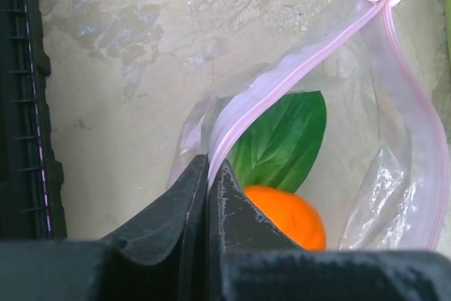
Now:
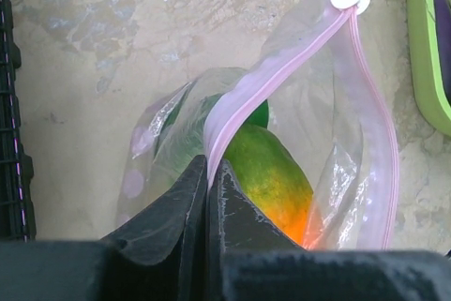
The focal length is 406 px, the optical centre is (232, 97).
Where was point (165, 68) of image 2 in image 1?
[190, 72]
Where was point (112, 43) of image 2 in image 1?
[137, 48]
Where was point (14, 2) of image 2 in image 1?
[44, 11]
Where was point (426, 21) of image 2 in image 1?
out of view
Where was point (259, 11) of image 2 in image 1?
[285, 10]
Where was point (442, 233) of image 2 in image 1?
out of view
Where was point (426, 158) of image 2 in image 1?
out of view
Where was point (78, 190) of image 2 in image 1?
[106, 195]
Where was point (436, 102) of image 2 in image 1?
out of view
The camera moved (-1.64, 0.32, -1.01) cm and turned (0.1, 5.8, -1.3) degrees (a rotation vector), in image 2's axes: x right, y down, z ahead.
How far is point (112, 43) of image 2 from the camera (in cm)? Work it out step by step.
Same point in image 1: (137, 48)
Lens distortion: small
Corrected for the turn = (137, 48) rotated by (-0.1, -5.8, 1.3) degrees = (94, 45)
Shift in x = 94 - 112 = -18 px
Pixels from centre = 94 - 232 = -138 px
Depth = (focal length * move right - pixels from centre * move ahead) / shift = (406 * (-1.64) - (-138) * (-1.01)) / (-18) = (-665.84 - 139.38) / (-18) = -805.22 / (-18) = 44.7 cm
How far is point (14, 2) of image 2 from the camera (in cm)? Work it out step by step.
Same point in image 1: (44, 11)
Lens distortion: small
Corrected for the turn = (44, 11) rotated by (-0.1, -5.8, 1.3) degrees = (-6, 2)
Shift in x = -6 - 14 = -20 px
Pixels from centre = -6 - 232 = -238 px
Depth = (focal length * move right - pixels from centre * move ahead) / shift = (406 * (-1.64) - (-238) * (-1.01)) / (-20) = (-665.84 - 240.38) / (-20) = -906.22 / (-20) = 45.3 cm
